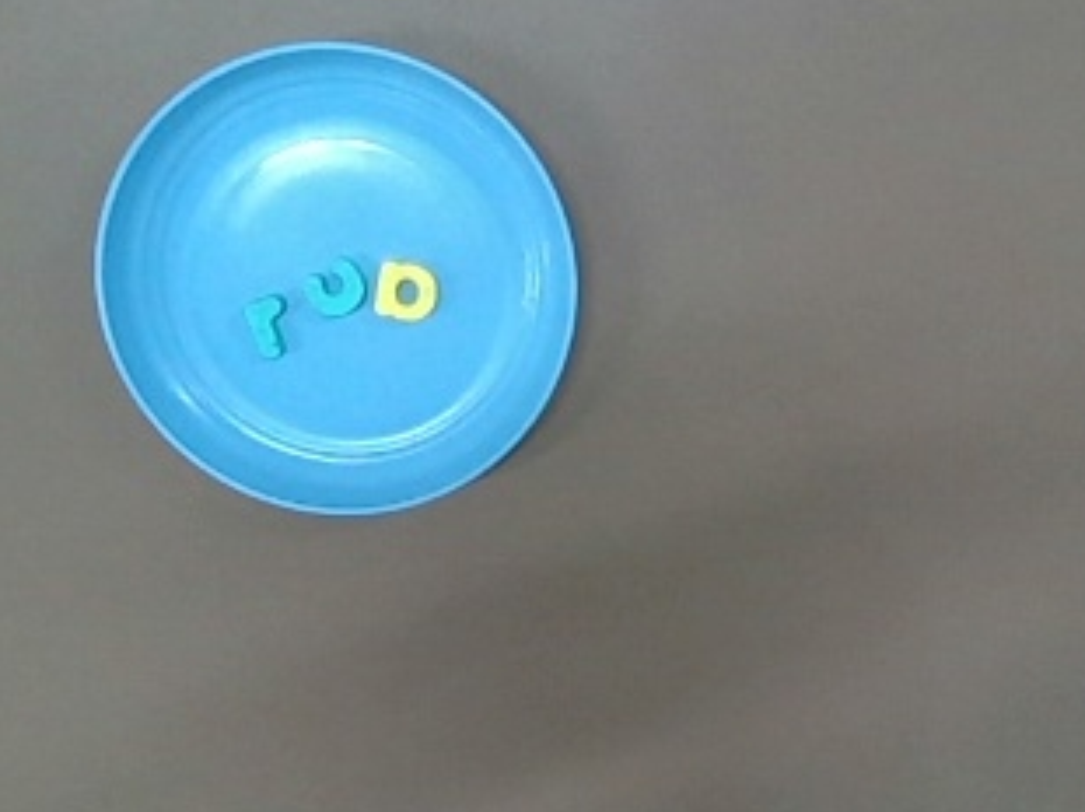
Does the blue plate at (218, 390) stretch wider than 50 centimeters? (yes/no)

no

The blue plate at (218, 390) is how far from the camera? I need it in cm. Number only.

58.7

